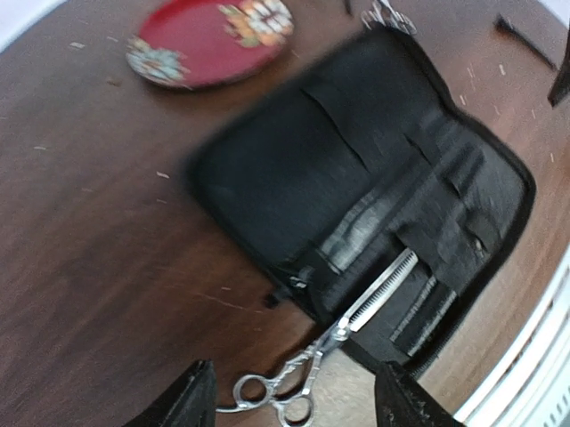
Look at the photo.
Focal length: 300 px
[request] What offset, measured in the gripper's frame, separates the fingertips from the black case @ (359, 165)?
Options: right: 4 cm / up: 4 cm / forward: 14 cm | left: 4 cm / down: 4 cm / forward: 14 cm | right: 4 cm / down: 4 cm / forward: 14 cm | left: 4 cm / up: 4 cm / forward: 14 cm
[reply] right: 4 cm / up: 4 cm / forward: 14 cm
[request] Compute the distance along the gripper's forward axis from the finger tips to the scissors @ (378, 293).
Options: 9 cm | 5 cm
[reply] 9 cm
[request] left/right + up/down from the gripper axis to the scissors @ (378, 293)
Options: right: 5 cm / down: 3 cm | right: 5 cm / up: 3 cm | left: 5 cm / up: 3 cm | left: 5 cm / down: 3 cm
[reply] right: 5 cm / down: 3 cm
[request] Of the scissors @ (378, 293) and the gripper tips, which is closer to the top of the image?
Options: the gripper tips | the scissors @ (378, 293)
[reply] the scissors @ (378, 293)
